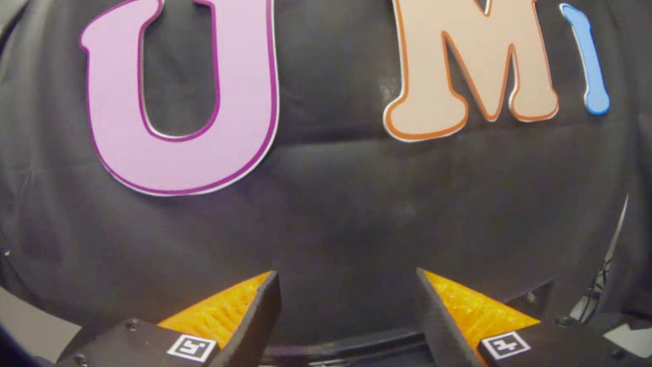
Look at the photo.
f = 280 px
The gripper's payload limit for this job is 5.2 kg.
**Given 7 in, is the spot at (532, 82) nearer the camera than that? Yes or no?**
no

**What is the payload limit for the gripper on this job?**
The payload limit is 5.2 kg.

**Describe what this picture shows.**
A gripper with orange and black fingers points toward a dark cloth with large pastel letters on it.

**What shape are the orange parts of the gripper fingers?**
Roughly triangular

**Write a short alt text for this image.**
Colorful cut-out letters on a black cloth, seen above the two fingers of a gripper.

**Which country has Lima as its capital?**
Peru

**What's the depth of the spot at (501, 80) in this frame? Measure in inches.**
11.7

**For this image, determine the depth of the black cloth wall @ (347, 224). Measure in inches.**
12.6

**At what distance from the camera does the spot at (327, 59) appear? Measure in inches.**
10.9

